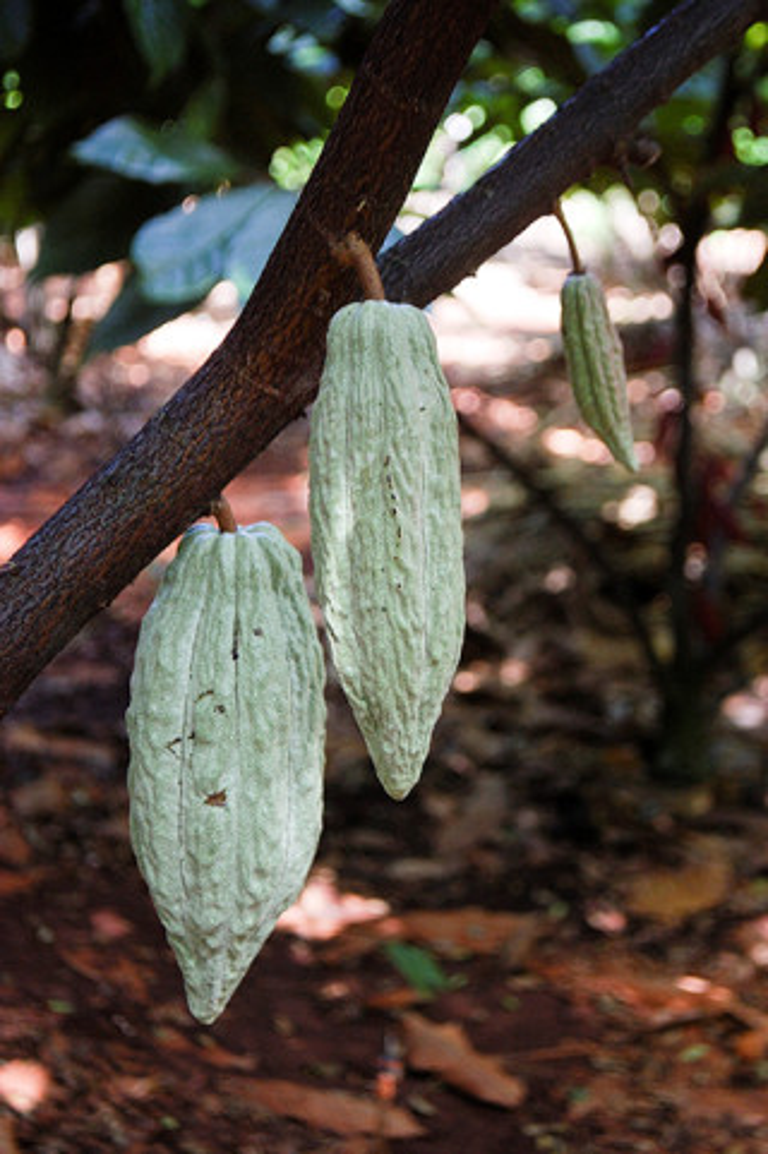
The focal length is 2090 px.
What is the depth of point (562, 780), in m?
2.237
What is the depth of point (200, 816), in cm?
98.8
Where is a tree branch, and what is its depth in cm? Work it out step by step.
Location: (579, 541)
Opposite edges: (462, 413), (666, 675)
Apparent span = sqrt((666 - 462)**2 + (675 - 413)**2) = 332 px
True span ~ 34.0 cm
Distance from the camera = focal length * true span / apparent span = 2090 * 34.0 / 332 = 214.0 cm
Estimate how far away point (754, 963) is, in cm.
187.5
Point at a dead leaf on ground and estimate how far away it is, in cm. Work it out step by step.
Location: (445, 934)
Opposite edges: (325, 948), (543, 932)
Apparent span = sqrt((543 - 325)**2 + (948 - 932)**2) = 219 px
True span ~ 19.9 cm
Distance from the camera = focal length * true span / apparent span = 2090 * 19.9 / 219 = 189.9 cm
